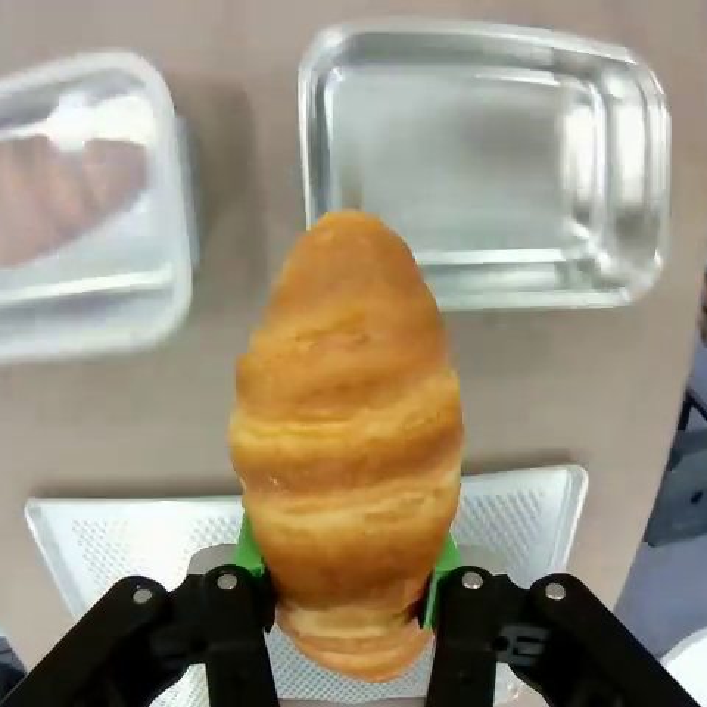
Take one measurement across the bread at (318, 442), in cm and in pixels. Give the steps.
Real size ~ 4.9 cm
Opposite edges: (230, 435), (459, 455)
Size in the image = sqrt((459 - 230)**2 + (455 - 435)**2) = 230 px
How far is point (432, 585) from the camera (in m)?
0.108
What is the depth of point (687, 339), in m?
0.326
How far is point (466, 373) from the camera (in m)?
0.324
